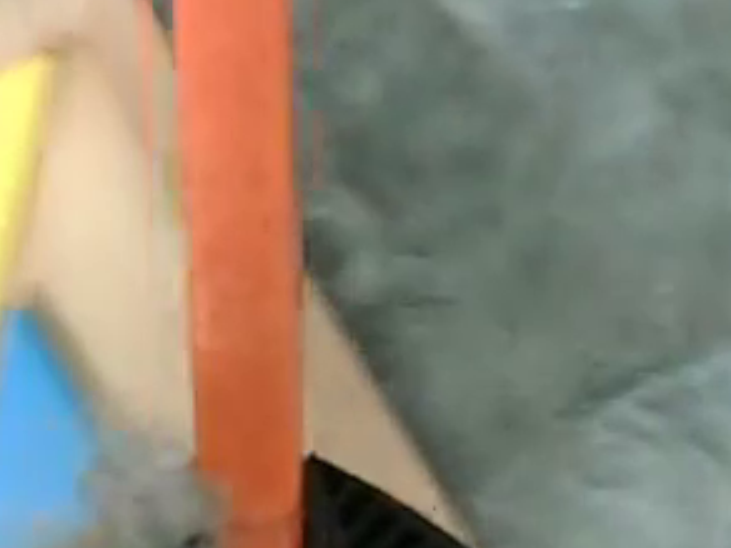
From where this photo was taken, how far away is the surface at (682,279) in mm? Tell me briefly. Answer: From the viewpoint of this photo, the surface at (682,279) is 155 millimetres away.
depth from camera for the surface at (729,389)
In mm, please. Tell me briefly. Answer: The surface at (729,389) has a depth from the camera of 148 millimetres.
So how far away from us is the surface at (226,279) in this picture in mm? Tell me briefly. Answer: The surface at (226,279) is at a depth of 102 millimetres.
